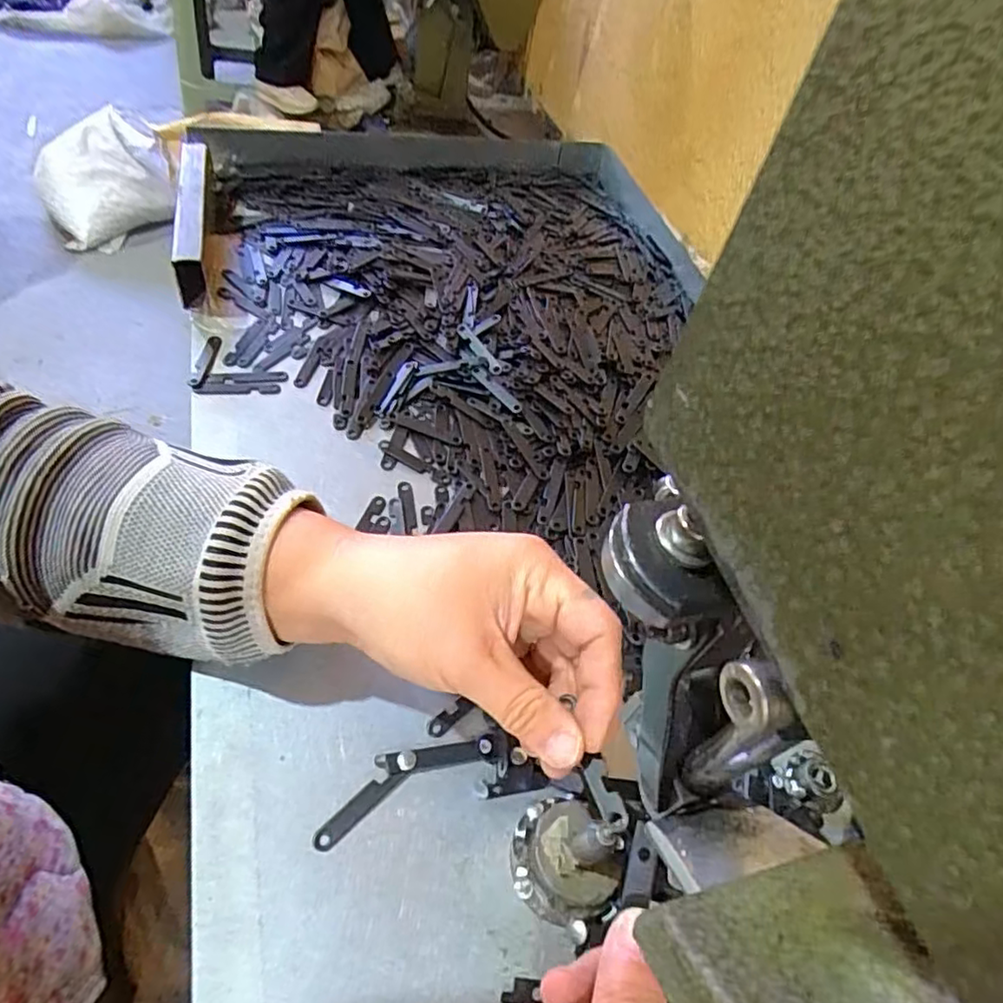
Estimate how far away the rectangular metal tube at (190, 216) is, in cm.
48.1
